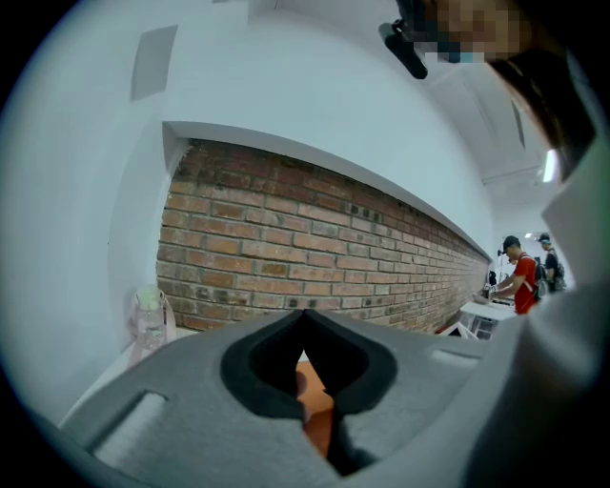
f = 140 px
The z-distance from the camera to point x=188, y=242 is 405 mm.
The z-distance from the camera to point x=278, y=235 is 504 mm.
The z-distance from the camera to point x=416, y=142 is 599 mm.
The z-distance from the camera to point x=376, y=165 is 472 mm.
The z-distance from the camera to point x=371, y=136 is 473 mm.
